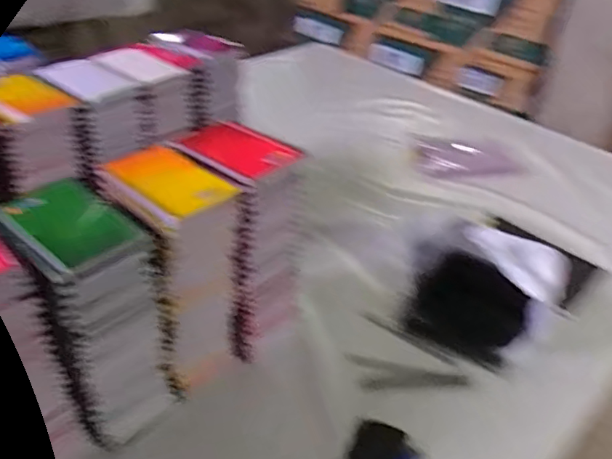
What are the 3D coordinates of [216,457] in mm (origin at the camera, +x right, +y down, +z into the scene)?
(-98, 253, 606)

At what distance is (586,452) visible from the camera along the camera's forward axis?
1451 millimetres

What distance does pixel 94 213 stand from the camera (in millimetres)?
498

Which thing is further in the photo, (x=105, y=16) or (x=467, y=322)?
(x=105, y=16)

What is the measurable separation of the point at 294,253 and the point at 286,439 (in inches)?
8.60

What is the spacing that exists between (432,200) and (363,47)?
1.134m

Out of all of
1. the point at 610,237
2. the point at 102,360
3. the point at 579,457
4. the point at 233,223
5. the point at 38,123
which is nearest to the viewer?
the point at 102,360

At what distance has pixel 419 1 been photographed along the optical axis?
1.709 meters

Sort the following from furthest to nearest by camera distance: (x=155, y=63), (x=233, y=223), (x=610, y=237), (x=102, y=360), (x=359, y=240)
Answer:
(x=610, y=237) → (x=359, y=240) → (x=155, y=63) → (x=233, y=223) → (x=102, y=360)

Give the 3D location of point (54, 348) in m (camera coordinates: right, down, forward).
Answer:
(-0.226, 0.107, 0.492)

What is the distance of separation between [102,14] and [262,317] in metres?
1.423

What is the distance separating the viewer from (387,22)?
177.1 centimetres

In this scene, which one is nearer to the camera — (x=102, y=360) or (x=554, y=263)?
(x=102, y=360)

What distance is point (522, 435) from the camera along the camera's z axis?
0.662 m

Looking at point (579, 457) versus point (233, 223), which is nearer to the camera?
point (233, 223)

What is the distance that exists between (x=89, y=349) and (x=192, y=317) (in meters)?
0.165

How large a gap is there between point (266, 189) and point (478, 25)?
4.770 ft

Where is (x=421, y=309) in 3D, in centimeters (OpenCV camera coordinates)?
(16.6, 11.5, 78.9)

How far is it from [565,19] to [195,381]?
5.233ft

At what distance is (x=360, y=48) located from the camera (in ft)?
6.579

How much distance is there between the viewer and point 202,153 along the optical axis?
582 mm

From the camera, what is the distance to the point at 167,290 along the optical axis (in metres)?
0.533

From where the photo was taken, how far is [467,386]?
0.710 meters
